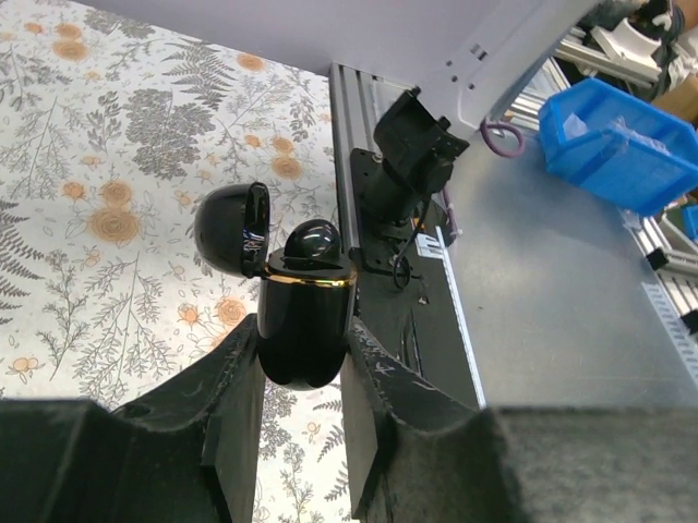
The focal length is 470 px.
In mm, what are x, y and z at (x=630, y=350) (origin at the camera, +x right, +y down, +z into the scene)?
(354, 112, 618)

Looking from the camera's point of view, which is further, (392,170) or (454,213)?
(454,213)

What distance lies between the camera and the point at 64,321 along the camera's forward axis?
0.36 metres

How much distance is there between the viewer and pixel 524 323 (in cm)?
57.0

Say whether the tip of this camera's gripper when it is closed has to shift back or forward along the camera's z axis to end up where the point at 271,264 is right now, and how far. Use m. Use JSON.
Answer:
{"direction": "back", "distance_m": 0.045}

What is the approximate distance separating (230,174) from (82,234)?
0.582 ft

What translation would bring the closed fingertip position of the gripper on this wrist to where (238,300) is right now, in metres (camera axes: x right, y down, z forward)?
(-0.090, 0.016, 0.288)

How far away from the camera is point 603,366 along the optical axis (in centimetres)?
57.8

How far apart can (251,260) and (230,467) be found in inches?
1.71

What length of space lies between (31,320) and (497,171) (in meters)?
0.65

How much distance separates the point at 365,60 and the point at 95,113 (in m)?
0.44

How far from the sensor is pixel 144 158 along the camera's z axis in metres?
0.49

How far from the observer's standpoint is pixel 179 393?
0.08 metres

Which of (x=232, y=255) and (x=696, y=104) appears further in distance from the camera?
(x=696, y=104)

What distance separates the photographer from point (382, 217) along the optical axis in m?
0.56

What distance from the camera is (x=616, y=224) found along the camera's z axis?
79.3 cm

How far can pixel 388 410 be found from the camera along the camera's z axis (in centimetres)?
7.4

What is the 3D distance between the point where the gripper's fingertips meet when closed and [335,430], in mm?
280

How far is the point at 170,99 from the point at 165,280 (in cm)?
26.8

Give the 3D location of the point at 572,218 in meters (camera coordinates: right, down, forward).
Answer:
(0.342, -0.066, 0.752)

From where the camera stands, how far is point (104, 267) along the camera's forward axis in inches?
15.80

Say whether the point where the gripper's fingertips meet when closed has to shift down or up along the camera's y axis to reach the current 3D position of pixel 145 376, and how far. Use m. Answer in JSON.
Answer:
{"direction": "down", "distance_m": 0.072}

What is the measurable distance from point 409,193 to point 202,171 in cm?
23.3

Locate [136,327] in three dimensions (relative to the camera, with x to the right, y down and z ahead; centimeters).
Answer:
(-18.0, 5.6, 38.2)

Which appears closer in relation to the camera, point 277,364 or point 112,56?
point 277,364

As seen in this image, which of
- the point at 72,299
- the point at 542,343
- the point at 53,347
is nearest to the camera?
the point at 53,347

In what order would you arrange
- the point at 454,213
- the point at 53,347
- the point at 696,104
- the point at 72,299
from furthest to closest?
the point at 696,104 > the point at 454,213 > the point at 72,299 > the point at 53,347
